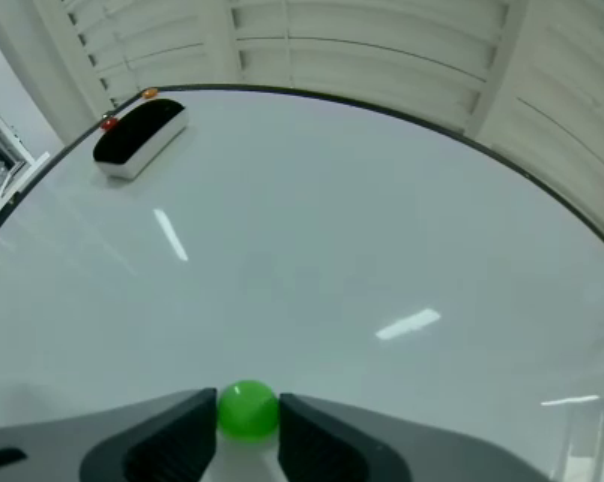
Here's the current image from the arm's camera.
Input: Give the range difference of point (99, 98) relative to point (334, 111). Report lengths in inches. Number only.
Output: 53.0
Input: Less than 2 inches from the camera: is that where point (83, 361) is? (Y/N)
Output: N
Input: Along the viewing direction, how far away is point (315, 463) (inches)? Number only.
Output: 2.4
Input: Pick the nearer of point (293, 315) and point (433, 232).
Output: point (293, 315)
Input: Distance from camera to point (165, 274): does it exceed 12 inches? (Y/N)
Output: N
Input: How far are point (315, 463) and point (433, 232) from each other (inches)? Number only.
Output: 6.8
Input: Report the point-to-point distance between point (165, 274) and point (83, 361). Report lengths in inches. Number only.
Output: 3.2
